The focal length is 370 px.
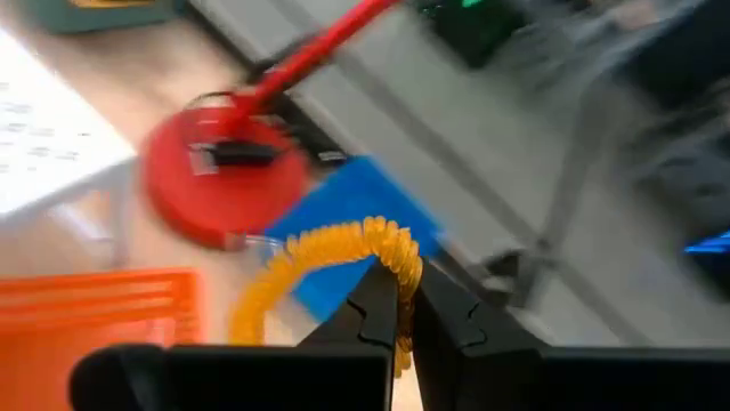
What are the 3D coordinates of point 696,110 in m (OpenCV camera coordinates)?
(2.661, -0.775, 2.955)

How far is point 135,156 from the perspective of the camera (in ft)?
0.621

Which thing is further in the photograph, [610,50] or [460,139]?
[610,50]

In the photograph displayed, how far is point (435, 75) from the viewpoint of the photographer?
8.139ft

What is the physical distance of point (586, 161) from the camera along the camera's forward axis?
114.28 inches

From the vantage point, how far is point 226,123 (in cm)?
30.2

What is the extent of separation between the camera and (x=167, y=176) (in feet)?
1.006

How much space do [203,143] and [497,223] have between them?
1881 millimetres

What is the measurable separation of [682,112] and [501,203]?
220.8cm

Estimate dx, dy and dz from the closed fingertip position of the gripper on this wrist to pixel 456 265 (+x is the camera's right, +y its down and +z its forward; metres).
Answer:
(0.096, 0.050, 0.323)

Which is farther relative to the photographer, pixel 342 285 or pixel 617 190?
pixel 617 190

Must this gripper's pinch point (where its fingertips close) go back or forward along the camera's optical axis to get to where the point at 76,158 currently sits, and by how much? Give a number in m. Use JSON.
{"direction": "forward", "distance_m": 0.064}

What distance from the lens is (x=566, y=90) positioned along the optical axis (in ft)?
10.350

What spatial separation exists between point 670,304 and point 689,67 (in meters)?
1.867

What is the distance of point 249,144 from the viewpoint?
1.073 feet

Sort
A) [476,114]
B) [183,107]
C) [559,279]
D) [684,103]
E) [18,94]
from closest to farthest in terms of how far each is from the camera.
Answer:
1. [18,94]
2. [183,107]
3. [559,279]
4. [476,114]
5. [684,103]

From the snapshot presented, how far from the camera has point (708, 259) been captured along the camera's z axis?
279.6cm

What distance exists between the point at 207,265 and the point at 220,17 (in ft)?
1.019

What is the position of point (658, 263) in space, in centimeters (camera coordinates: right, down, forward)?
(210.8, 40.4, 263.8)

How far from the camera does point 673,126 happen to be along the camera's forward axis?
3046 millimetres

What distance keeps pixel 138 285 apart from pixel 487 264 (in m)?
0.381

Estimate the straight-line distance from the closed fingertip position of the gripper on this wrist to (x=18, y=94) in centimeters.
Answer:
20.1

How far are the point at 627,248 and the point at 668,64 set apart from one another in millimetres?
1596

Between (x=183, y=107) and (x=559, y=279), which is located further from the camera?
(x=559, y=279)

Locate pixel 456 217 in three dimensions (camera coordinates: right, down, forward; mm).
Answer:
(461, 54, 1865)

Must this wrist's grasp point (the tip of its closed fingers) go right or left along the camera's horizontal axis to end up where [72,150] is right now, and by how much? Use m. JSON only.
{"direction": "left", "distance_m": 0.149}

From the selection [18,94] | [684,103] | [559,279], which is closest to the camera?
[18,94]
